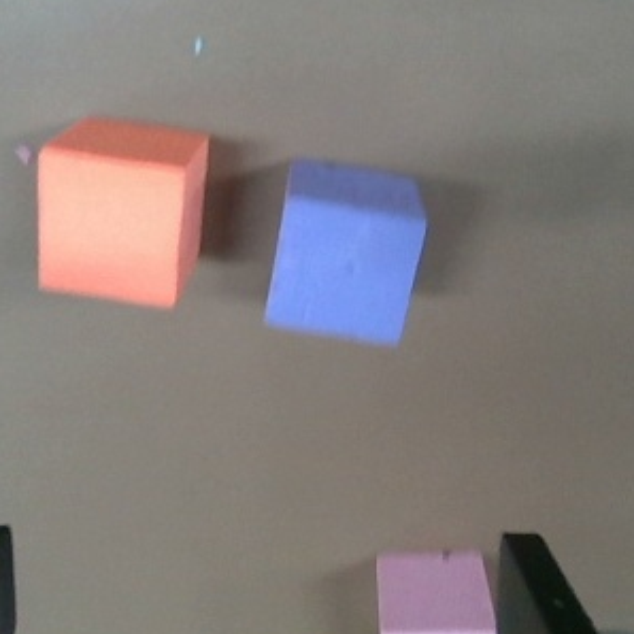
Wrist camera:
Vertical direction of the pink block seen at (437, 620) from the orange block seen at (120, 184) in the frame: down
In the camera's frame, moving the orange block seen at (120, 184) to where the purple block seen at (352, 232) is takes 9.6 centimetres right, 2.0 centimetres down and 0.3 centimetres forward.
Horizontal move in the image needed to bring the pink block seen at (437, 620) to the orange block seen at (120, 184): left.
